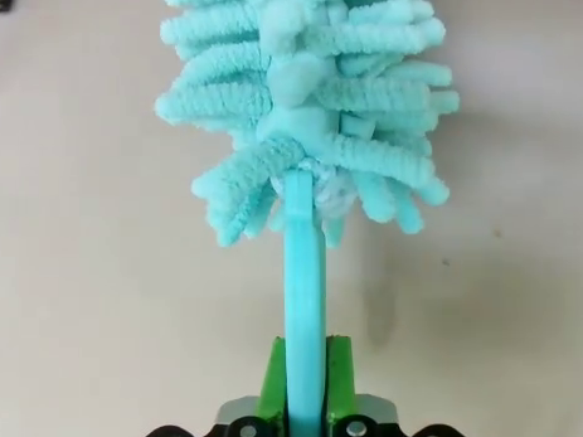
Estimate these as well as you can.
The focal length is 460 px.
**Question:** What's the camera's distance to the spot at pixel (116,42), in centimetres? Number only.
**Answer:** 22.0

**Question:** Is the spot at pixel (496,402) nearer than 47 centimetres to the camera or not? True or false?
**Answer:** true

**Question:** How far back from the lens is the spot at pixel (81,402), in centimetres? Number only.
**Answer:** 27.6

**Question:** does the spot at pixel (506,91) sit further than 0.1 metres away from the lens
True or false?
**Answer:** true

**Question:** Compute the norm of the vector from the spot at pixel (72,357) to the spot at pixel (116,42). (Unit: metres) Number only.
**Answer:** 0.199

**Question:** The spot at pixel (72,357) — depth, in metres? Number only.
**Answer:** 0.270

